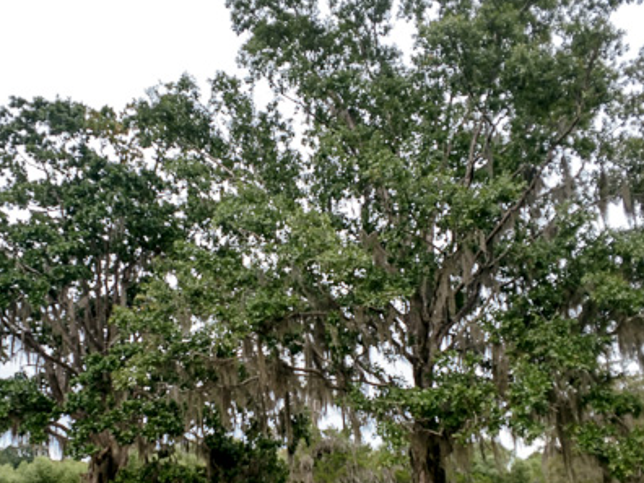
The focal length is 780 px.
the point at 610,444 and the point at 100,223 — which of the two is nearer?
the point at 610,444

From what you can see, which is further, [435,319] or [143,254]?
[143,254]

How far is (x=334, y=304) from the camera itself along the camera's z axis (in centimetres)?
1371

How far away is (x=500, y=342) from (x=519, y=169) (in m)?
3.47

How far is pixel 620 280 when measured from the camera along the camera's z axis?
41.2 ft

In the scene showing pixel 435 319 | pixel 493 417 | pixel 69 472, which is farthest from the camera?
pixel 69 472

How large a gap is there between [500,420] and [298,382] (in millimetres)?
4232

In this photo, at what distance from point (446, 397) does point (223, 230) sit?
6.01 m

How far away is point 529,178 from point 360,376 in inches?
199

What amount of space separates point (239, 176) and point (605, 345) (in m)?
7.75

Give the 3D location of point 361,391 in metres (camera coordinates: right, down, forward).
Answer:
(0.70, 2.67, 13.92)

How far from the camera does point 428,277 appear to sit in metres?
14.0

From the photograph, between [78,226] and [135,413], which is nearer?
[135,413]

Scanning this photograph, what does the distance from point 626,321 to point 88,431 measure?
10613mm

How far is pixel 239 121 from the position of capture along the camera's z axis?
16.4 metres

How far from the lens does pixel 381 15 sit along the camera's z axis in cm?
1582

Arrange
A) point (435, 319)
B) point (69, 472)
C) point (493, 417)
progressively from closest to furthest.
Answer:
point (493, 417) → point (435, 319) → point (69, 472)

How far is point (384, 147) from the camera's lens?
14.7m

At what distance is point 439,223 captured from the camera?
13414 millimetres

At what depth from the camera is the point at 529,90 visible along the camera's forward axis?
14.3m

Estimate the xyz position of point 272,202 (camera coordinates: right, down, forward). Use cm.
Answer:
(-87, -67, 1360)

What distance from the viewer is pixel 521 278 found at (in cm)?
1431

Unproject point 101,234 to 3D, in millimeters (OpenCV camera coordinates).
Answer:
(-5319, -160, 18617)
